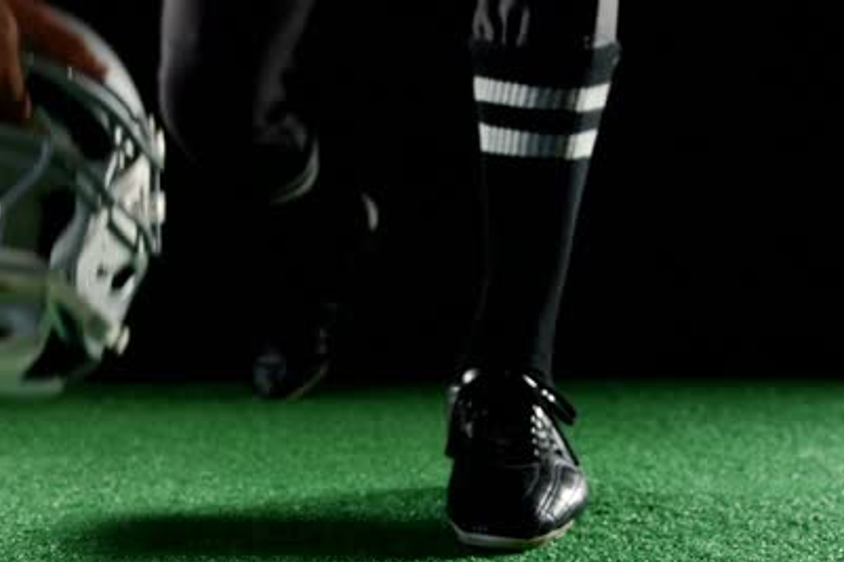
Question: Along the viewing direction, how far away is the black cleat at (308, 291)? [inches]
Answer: Maybe 82.1in.

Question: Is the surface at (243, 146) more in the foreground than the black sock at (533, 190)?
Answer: No

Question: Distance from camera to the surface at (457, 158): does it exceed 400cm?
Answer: No

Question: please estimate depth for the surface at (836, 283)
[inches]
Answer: 92.5in.

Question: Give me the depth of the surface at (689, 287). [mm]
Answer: I'd say 2333mm.

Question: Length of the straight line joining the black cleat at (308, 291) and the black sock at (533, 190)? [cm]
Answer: Straight line: 66.4cm.

